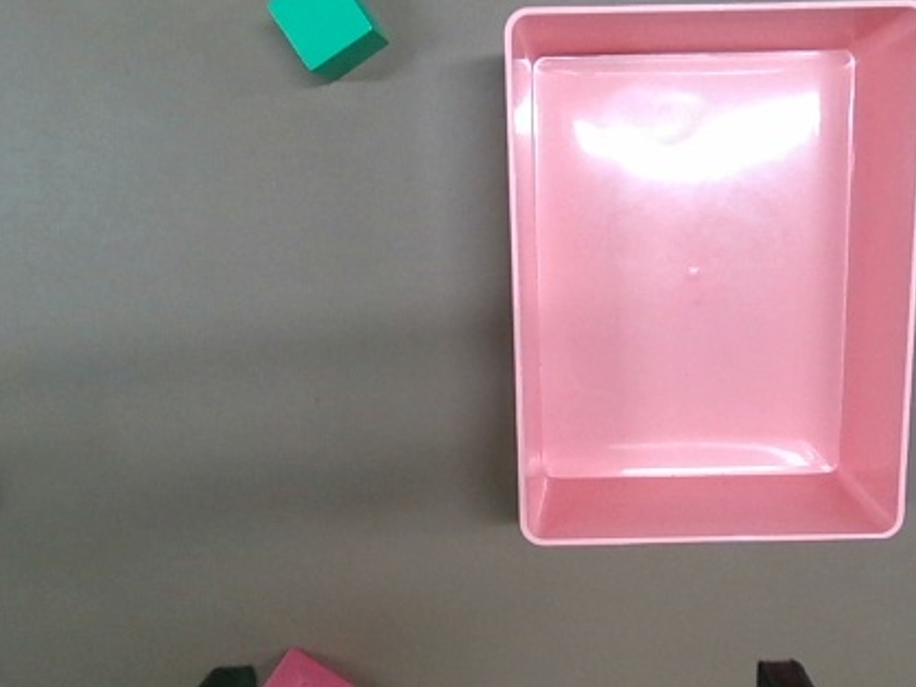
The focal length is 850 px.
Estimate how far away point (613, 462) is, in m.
0.63
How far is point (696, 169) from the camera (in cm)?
58.2
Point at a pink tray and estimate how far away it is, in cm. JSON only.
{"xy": [718, 160], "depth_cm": 58.1}
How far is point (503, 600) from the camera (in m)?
0.65
